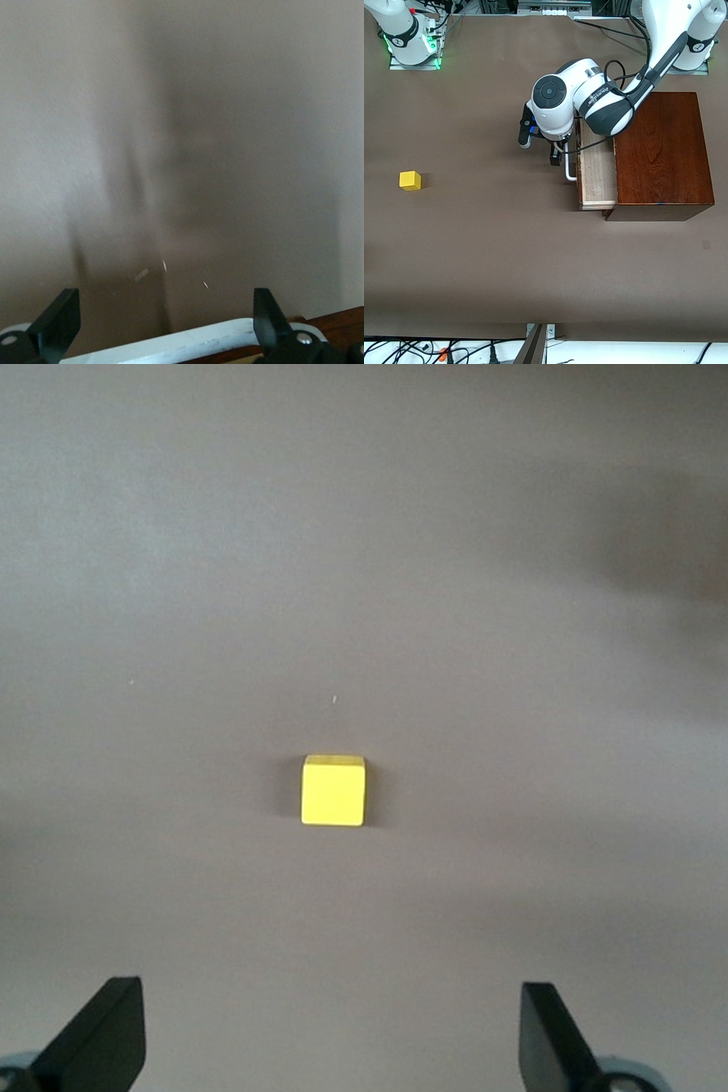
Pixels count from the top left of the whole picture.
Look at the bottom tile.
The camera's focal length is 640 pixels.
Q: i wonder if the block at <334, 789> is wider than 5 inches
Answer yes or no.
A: no
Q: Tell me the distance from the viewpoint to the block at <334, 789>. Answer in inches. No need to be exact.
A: The depth is 20 inches.
